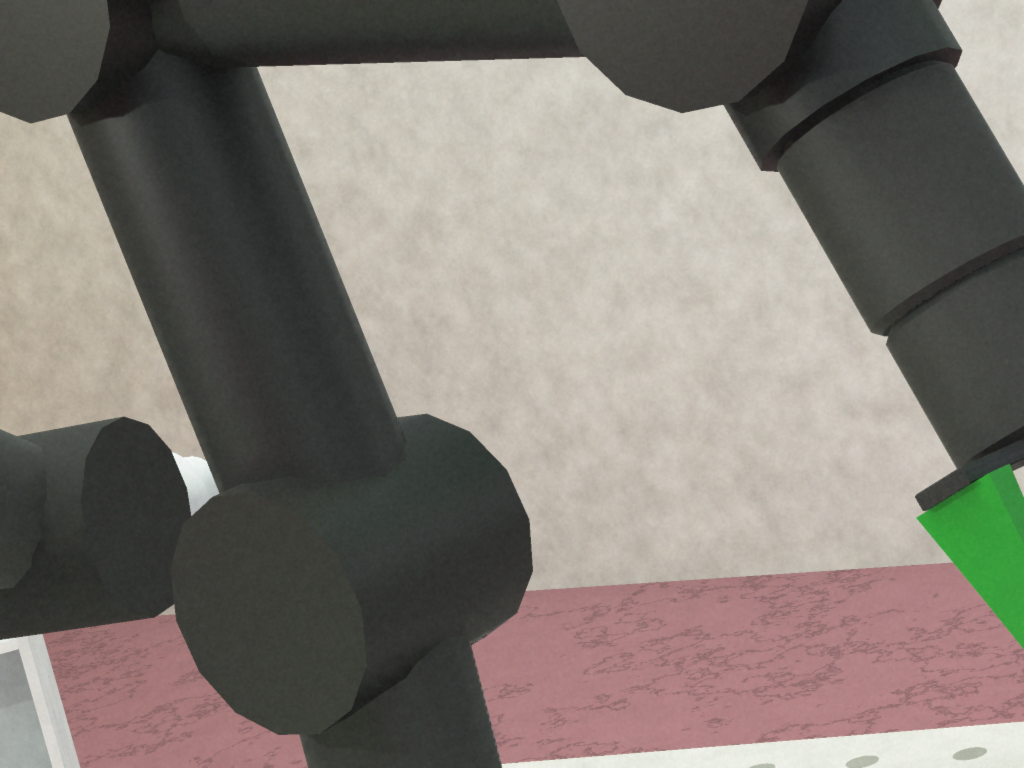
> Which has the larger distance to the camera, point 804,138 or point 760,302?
point 760,302
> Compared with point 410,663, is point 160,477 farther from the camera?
yes
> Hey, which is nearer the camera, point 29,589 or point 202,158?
point 202,158
